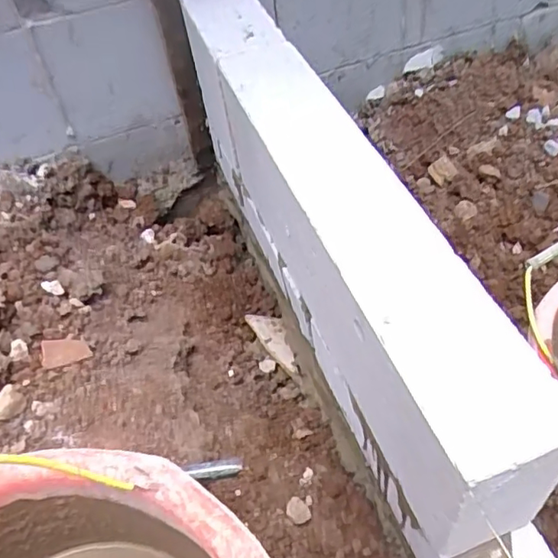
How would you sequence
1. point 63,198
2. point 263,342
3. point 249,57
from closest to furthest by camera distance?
1. point 249,57
2. point 263,342
3. point 63,198

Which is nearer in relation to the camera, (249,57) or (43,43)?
(249,57)

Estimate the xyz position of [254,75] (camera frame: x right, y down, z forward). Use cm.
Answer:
(-3.1, -25.7, 75.8)

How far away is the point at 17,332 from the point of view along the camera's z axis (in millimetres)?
719

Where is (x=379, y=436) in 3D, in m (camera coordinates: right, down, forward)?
(0.105, 0.165, 0.603)

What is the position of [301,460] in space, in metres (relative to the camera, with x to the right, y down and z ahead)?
(0.030, 0.239, 0.759)

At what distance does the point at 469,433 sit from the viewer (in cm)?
40.3

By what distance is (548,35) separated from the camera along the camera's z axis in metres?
1.204

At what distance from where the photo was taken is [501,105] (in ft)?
3.551

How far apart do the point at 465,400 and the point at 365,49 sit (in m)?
0.878

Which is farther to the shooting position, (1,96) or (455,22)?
(455,22)

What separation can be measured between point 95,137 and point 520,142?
0.746 meters

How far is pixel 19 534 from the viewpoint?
0.438 meters

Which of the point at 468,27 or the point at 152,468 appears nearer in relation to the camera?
the point at 152,468

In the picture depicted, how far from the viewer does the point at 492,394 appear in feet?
1.365

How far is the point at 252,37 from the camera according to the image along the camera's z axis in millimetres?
848

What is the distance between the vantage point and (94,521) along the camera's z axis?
0.441m

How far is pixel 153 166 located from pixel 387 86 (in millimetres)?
479

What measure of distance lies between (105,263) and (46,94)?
283 mm

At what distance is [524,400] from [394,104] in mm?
855

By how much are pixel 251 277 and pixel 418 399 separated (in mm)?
581

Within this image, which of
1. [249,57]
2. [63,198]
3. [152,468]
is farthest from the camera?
[63,198]

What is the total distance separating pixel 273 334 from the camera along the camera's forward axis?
91.5 centimetres
